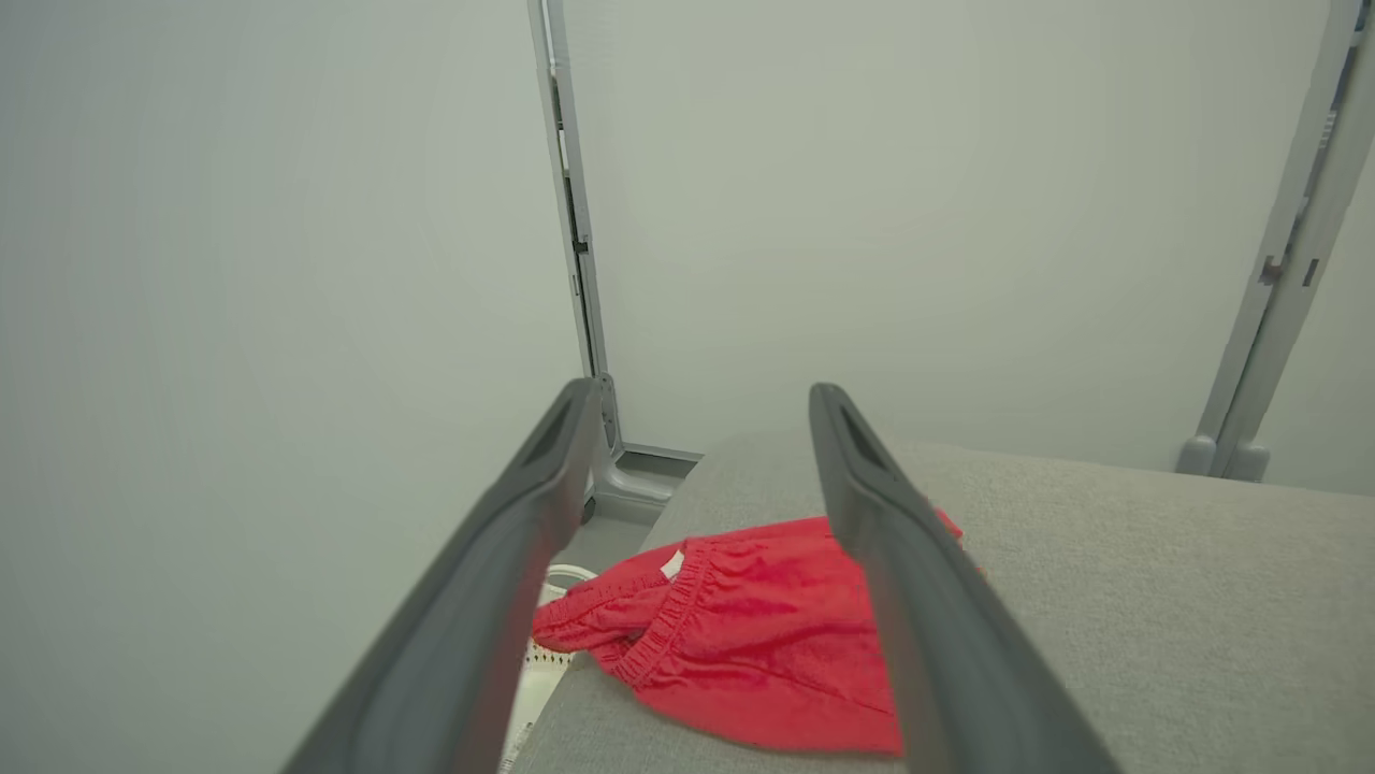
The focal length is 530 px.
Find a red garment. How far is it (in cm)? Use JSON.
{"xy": [737, 643], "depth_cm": 30.7}
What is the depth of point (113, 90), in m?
0.30
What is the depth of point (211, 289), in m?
0.37
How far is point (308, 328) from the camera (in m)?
0.44
